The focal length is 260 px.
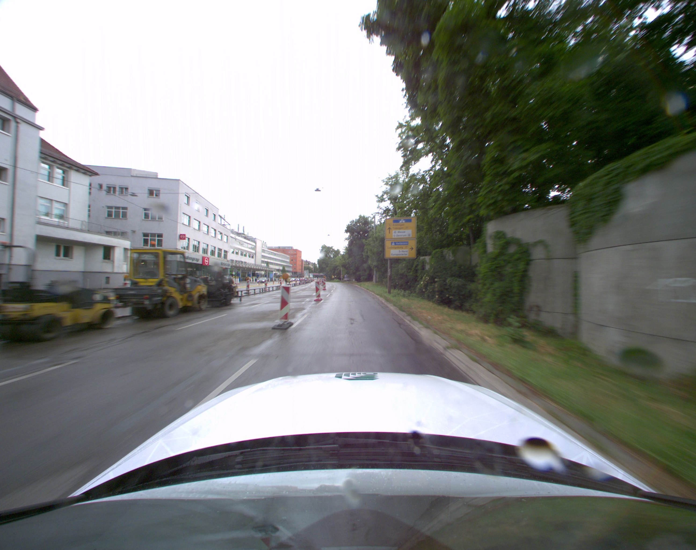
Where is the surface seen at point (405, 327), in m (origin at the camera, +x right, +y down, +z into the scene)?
(1.53, 1.54, 7.53)

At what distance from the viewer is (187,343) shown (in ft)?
19.8

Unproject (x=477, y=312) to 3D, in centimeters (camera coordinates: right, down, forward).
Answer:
(452, 139, 945)

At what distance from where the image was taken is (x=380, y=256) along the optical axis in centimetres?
3608

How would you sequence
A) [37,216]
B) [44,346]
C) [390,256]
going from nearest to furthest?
[44,346], [390,256], [37,216]

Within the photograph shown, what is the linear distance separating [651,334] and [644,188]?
240 centimetres

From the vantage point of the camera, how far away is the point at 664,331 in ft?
13.5

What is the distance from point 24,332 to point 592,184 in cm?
1336

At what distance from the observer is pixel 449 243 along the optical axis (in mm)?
24217

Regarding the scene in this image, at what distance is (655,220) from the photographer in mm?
4233

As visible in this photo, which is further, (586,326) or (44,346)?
(44,346)

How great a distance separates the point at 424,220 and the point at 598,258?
817 inches

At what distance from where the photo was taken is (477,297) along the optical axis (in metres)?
9.29

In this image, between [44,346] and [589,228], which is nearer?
[589,228]

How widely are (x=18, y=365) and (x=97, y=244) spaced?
31022mm

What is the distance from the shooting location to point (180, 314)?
10.9 metres

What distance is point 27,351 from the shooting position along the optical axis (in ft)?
18.6

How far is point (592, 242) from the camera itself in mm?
5447

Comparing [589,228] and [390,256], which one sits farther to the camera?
[390,256]

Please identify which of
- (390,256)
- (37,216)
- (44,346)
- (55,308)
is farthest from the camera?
(37,216)

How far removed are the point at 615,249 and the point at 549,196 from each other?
4922 millimetres

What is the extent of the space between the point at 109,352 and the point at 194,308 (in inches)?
269

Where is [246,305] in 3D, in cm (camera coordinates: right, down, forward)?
(-582, 175, 1431)
